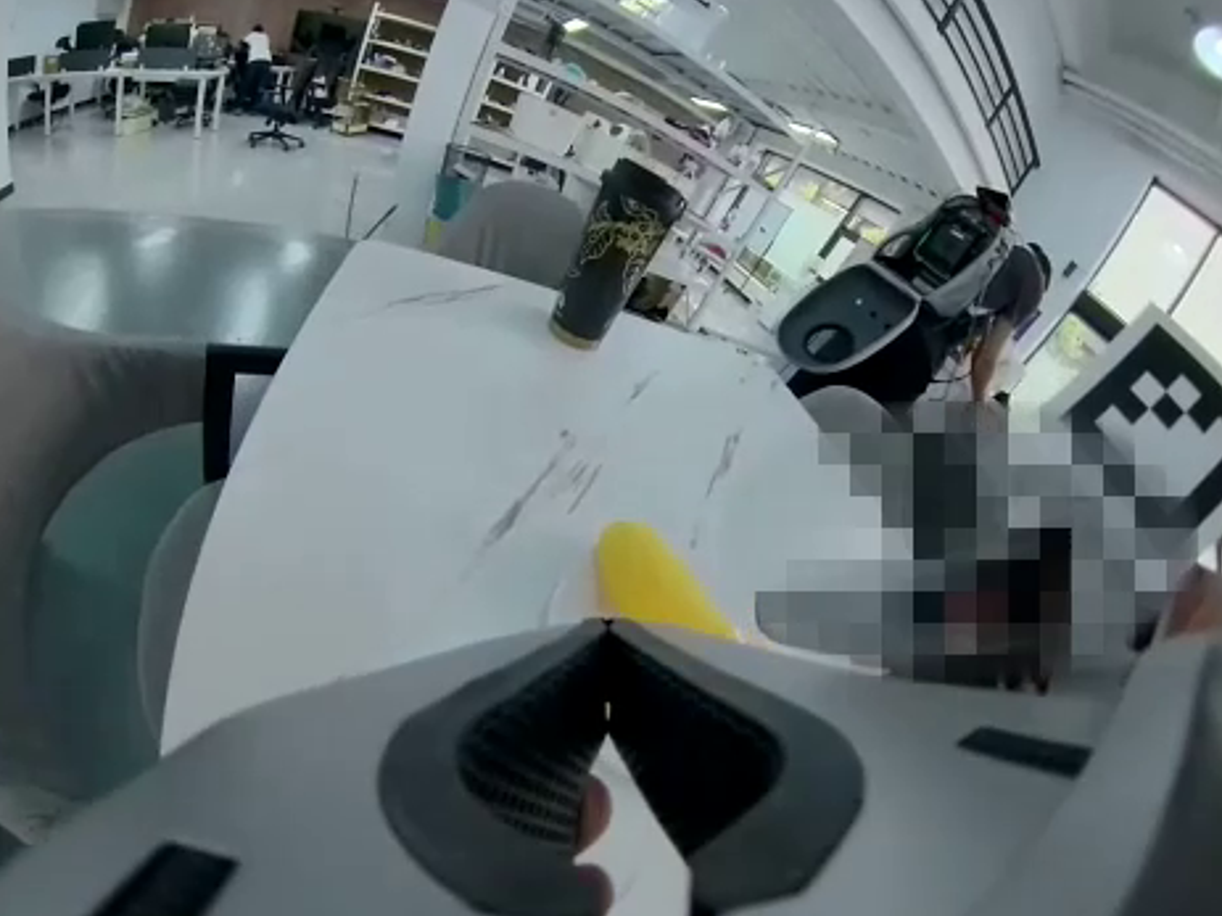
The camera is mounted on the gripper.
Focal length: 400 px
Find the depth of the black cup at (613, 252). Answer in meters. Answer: 0.362 m
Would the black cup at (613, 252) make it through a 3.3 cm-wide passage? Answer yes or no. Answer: no
